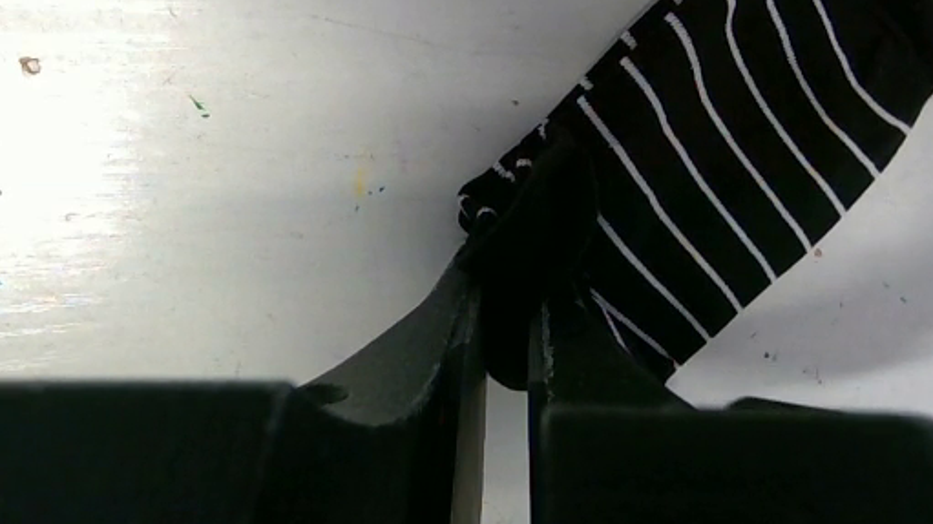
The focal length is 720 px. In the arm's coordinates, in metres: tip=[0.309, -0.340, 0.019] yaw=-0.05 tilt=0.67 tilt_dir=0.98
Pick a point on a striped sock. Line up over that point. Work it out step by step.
Striped sock: at (753, 103)
Spot straight below the gripper: (504, 249)
Offset right in the picture ≈ 0.057 m
Offset up in the picture ≈ 0.030 m
Picture right, in the arm's axes = (cos(yaw), sin(yaw)) = (cos(-0.05), sin(-0.05)) = (0.999, -0.050)
Picture up, in the arm's axes = (-sin(yaw), cos(yaw)) = (0.050, 0.999)
Move = offset right × picture right + offset up × picture up = 0.057 × (0.999, -0.050) + 0.030 × (0.050, 0.999) = (0.058, 0.027) m
Goal = tip + move = (0.309, -0.340) + (0.058, 0.027) = (0.367, -0.313) m
Distance to move = √(0.058² + 0.027²) = 0.064 m
Lined up before the move (within 0.02 m)? 0.064 ≥ 0.02, so no
